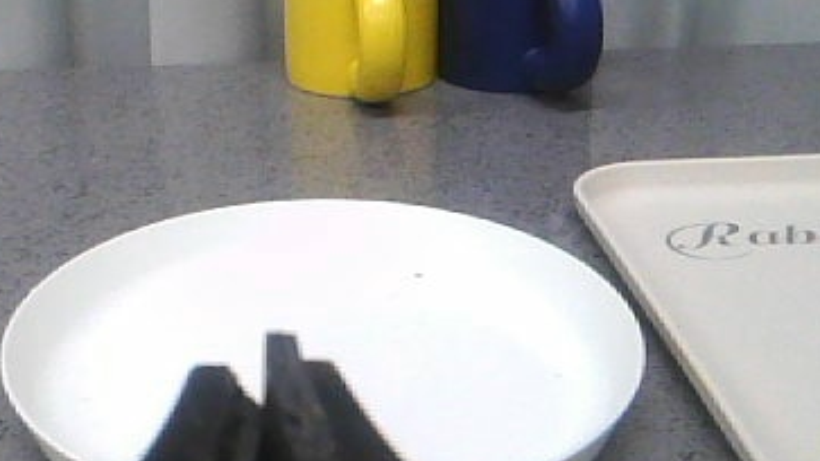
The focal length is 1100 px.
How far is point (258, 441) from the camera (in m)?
0.114
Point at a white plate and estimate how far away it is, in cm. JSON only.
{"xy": [324, 337], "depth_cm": 36.3}
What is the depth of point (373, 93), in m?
0.575
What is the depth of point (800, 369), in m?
0.324
